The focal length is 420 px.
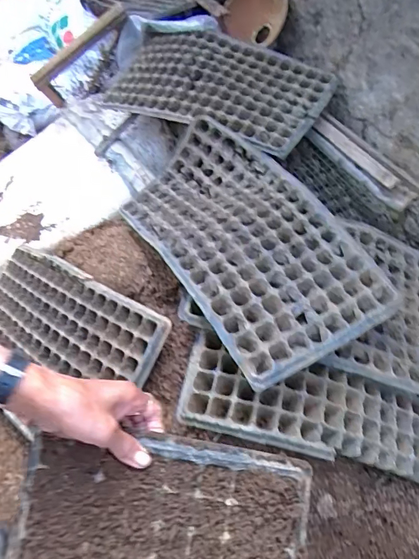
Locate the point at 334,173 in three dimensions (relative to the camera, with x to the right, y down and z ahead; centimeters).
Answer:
(26.6, -22.6, 87.8)

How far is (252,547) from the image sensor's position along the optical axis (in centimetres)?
39.7

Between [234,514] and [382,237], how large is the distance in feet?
1.839

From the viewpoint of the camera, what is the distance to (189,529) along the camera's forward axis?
40.4cm

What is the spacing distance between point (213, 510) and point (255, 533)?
0.043m

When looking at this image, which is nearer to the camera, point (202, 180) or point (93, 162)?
point (202, 180)

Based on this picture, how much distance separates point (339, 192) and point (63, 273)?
0.604 m

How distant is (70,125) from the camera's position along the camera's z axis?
128.3cm

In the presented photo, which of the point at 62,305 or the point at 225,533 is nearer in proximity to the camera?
the point at 225,533

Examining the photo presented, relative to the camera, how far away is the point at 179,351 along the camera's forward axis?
0.692 m

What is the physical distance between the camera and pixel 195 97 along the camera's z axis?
0.914 metres

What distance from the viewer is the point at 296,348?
59.5cm

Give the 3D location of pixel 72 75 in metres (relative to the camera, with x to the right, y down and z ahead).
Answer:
(-0.438, -0.652, 1.311)

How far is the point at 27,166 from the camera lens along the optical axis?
129.6 cm

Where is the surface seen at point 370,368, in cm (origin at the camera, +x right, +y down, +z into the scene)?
(24.4, 13.4, 64.3)

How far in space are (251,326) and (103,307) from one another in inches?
11.39

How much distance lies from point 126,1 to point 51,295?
1159mm

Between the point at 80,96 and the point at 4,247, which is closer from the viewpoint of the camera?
the point at 4,247

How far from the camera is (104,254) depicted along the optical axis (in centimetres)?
88.0

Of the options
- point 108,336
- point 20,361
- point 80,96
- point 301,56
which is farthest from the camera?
point 80,96

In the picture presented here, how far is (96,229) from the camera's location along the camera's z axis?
1035 millimetres

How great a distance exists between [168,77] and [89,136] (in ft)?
1.034

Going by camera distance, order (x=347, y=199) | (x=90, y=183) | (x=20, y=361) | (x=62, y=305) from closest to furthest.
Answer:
(x=20, y=361)
(x=62, y=305)
(x=347, y=199)
(x=90, y=183)
